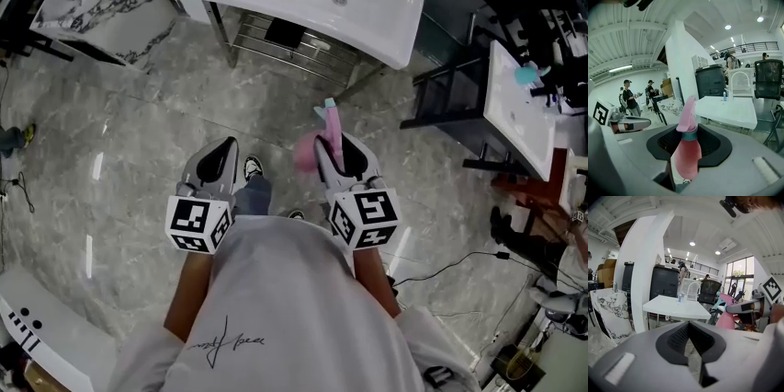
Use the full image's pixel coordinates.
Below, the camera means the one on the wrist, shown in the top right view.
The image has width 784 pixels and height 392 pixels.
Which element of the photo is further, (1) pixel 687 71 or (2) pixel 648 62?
(2) pixel 648 62

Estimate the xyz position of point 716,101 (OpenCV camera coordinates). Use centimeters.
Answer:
(41.9, 5.7, 72.2)

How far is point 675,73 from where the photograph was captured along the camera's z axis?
1.728 metres

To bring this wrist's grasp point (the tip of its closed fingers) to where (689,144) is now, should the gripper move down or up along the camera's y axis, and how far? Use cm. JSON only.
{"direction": "down", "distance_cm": 4.2}

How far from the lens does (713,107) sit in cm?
57.6

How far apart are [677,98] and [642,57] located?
9.107 feet

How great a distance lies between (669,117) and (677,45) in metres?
1.409

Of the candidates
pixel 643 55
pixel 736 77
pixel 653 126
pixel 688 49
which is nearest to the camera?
pixel 736 77

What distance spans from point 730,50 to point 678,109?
6616 millimetres

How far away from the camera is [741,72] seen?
0.427m

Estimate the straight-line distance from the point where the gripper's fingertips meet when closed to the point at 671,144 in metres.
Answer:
0.047

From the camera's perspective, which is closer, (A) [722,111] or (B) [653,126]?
(A) [722,111]

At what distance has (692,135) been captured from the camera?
9.5 centimetres

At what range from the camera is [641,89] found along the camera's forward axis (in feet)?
10.985

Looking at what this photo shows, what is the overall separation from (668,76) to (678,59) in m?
3.318

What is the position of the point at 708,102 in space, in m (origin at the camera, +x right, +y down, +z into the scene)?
(0.295, 0.064, 0.725)

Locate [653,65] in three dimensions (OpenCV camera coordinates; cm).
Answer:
(-209.4, -206.4, 320.3)

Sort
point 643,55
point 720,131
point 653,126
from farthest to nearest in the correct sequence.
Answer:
1. point 643,55
2. point 653,126
3. point 720,131

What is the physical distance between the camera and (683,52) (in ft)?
2.878

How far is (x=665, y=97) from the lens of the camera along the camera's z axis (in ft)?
6.223

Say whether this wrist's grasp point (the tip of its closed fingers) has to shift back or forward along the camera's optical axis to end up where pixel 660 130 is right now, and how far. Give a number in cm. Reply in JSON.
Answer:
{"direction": "back", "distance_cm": 3.6}

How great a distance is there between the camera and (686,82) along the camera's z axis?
3.218ft

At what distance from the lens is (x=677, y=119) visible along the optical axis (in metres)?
1.233

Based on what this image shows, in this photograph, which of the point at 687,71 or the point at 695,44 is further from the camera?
the point at 695,44

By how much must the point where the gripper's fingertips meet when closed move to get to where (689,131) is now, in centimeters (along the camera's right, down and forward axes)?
(0.4, 0.8, -1.5)

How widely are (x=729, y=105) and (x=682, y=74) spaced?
0.874 m

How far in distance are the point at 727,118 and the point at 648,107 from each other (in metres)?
4.298
